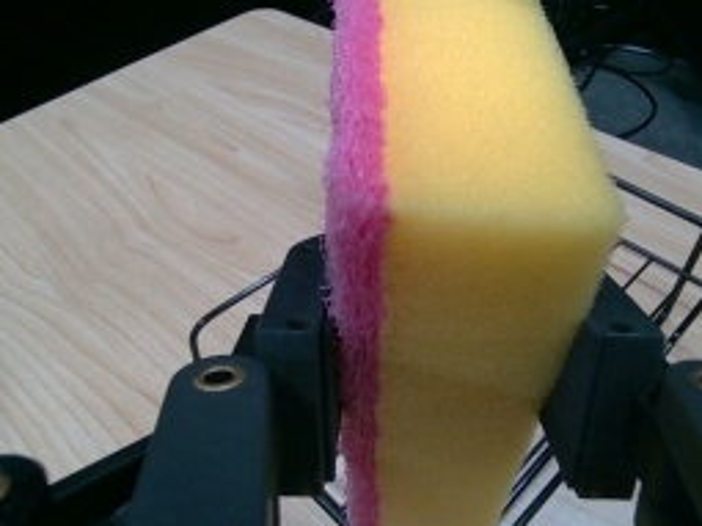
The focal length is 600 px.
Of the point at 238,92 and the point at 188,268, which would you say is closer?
the point at 188,268

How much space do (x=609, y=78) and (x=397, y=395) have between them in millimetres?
1861

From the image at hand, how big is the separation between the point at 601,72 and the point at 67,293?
1735mm

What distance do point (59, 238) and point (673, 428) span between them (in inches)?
15.17

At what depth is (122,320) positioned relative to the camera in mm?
329

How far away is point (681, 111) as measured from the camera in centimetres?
154.2

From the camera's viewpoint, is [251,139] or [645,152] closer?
[645,152]

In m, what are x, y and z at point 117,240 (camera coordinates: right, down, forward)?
(-0.142, -0.013, 0.374)

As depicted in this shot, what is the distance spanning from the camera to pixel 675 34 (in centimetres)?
154.4

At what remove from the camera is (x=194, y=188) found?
40.5 cm

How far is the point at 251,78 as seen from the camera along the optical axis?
0.504 m

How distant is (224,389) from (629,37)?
200.7 cm

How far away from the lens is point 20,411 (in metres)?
0.295

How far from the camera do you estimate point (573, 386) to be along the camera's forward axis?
2.98 inches

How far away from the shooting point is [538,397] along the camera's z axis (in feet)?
0.265

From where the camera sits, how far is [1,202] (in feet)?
1.349

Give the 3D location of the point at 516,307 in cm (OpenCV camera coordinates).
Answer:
(1.9, 0.5, 6.8)

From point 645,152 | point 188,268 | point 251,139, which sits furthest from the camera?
point 251,139

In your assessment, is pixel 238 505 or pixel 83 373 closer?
pixel 238 505

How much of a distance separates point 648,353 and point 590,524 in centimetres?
19.5

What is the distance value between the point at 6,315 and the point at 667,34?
1855 millimetres

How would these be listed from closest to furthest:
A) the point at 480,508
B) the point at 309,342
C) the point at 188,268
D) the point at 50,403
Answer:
the point at 309,342 < the point at 480,508 < the point at 50,403 < the point at 188,268

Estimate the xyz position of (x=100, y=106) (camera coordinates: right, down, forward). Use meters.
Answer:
(-0.200, -0.126, 0.490)
